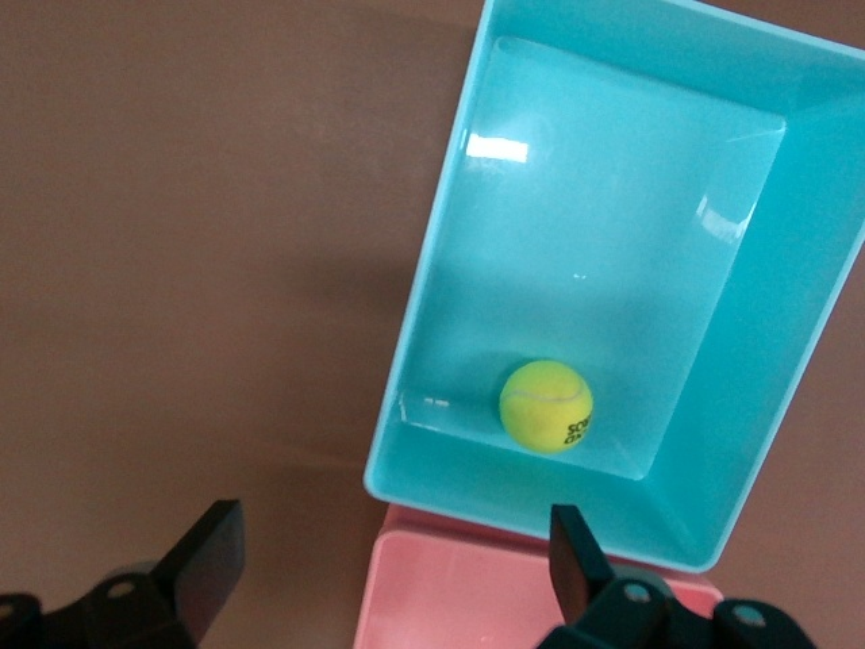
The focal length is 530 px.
Question: If the camera swivels sideways, in which direction, right or left, is the blue bin at pixel (615, 217) lost before it is ever centred?
Options: right | left
Answer: left

Question: After spinning the image half a turn, is the blue bin at pixel (615, 217) on the left-hand side?
Options: no | yes
Answer: yes

